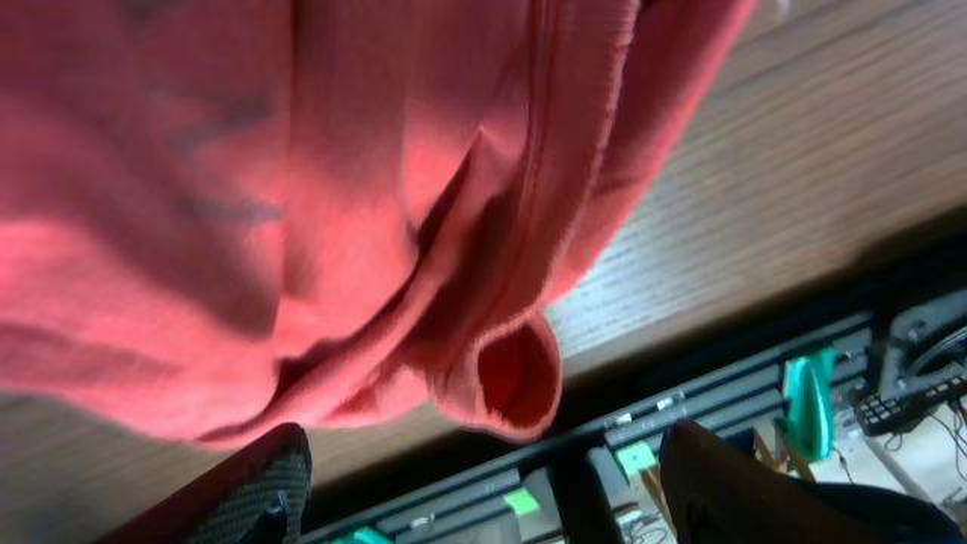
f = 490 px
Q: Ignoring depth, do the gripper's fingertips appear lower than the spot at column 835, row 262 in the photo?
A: yep
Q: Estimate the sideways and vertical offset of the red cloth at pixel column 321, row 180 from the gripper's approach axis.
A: 3.2 cm to the left / 4.6 cm up
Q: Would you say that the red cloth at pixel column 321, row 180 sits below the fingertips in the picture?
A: nope
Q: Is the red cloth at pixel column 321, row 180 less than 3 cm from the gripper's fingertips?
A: nope
